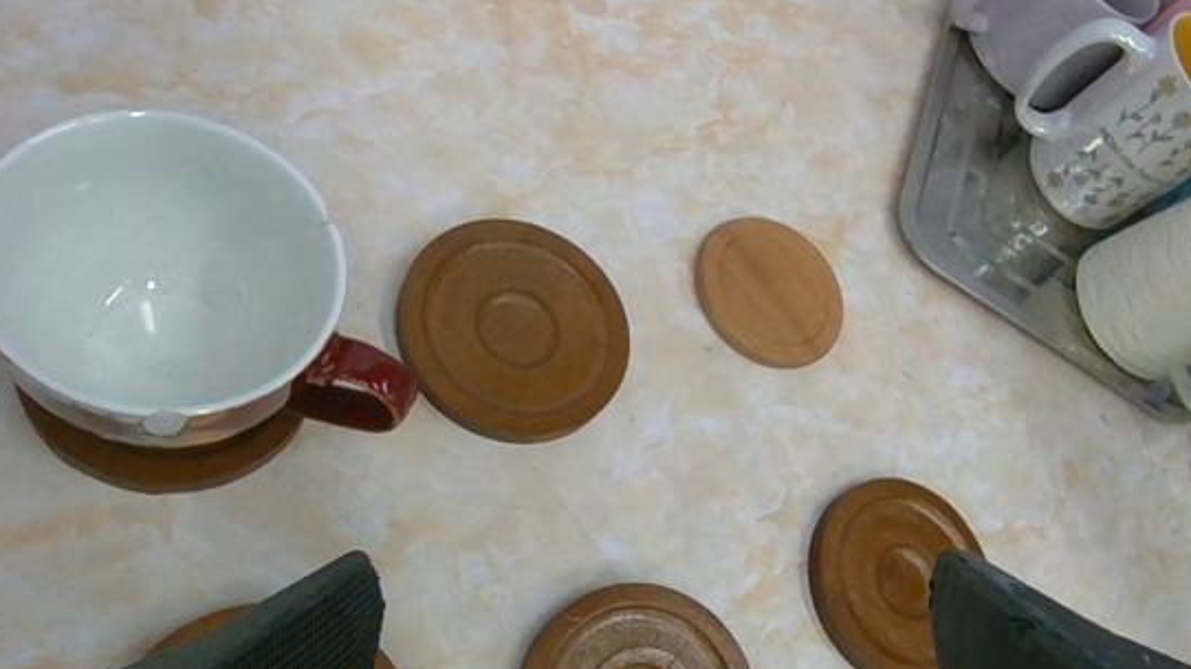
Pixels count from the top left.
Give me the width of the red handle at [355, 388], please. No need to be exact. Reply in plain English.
I'd put it at 4 centimetres.
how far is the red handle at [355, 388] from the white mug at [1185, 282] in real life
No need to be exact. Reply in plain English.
50 centimetres
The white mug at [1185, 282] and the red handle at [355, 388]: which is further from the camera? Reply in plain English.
The white mug is the more distant one.
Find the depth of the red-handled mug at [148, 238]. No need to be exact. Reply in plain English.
About 35 centimetres.
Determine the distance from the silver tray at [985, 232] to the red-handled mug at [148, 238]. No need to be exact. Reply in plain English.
Around 49 centimetres, point to point.
